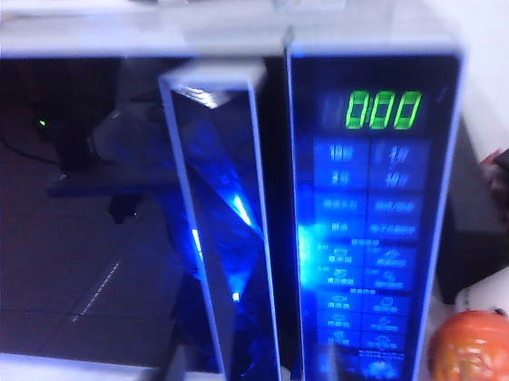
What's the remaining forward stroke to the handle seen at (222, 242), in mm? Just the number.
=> 98
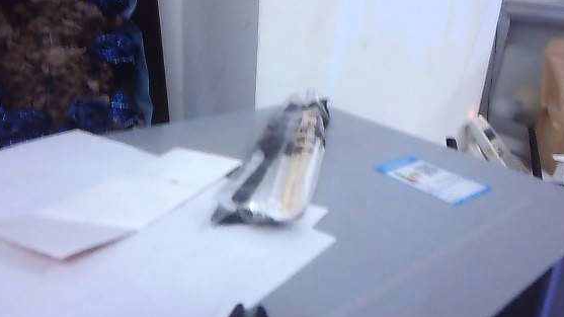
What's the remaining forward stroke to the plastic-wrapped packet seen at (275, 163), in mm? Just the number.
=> 182
